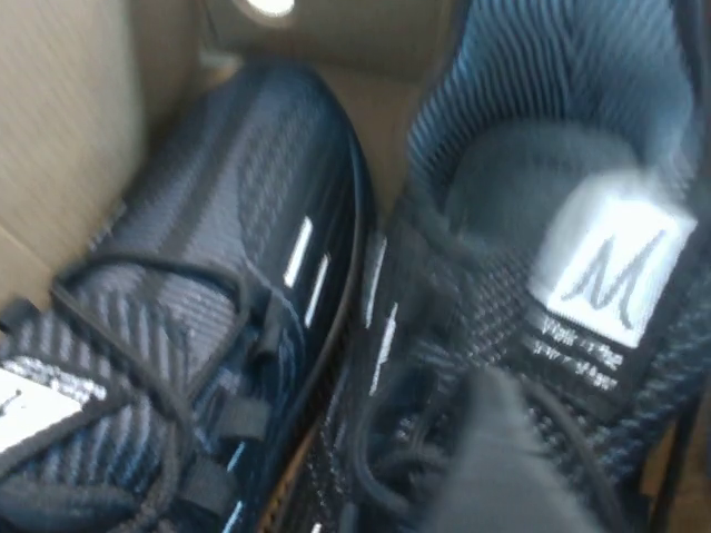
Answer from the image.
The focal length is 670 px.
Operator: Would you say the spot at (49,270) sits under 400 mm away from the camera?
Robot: Yes
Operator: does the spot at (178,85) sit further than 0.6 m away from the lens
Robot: No
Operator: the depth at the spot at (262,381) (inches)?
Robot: Looks like 7.1 in.
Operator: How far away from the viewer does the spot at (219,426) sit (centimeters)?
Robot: It's 16.6 cm away.
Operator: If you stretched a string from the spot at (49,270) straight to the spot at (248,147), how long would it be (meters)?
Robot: About 0.079 m.
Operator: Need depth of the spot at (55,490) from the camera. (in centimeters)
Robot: It's roughly 13.3 cm from the lens.
